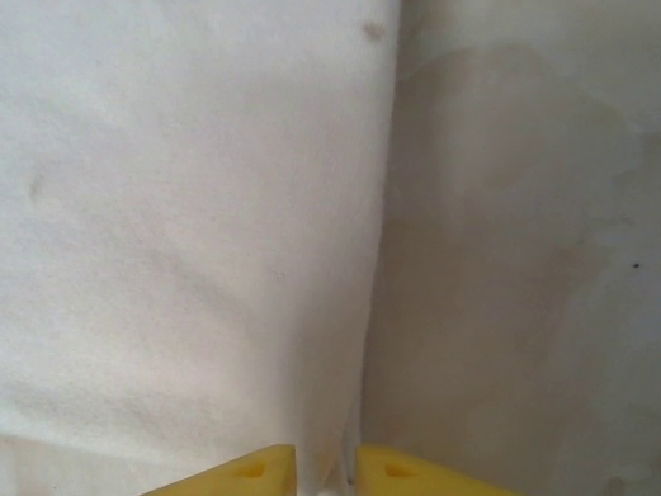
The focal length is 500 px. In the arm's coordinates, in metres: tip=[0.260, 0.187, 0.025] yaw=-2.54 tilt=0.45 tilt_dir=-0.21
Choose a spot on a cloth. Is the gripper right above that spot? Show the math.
Cloth: pixel (154, 150)
Going straight down, the gripper lands at: (348, 436)
Error right in the image ≈ -0.044 m
Error up in the image ≈ 0.062 m
Image right, in the arm's axes = (cos(yaw), sin(yaw)) = (cos(-2.54), sin(-2.54)) = (-0.824, -0.566)
Image up, in the arm's axes = (-sin(yaw), cos(yaw)) = (0.566, -0.824)
Move = error right * image right + error up * image up = -0.044 * (-0.824, -0.566) + 0.062 * (0.566, -0.824) = (0.071, -0.026) m
Goal = tip + move = (0.260, 0.187) + (0.071, -0.026) = (0.331, 0.161) m
Length of the move = sqrt(0.071^2 + (-0.026)^2) = 0.076 m
Lined up (within 0.02 m)? 0.076 >= 0.02, so no
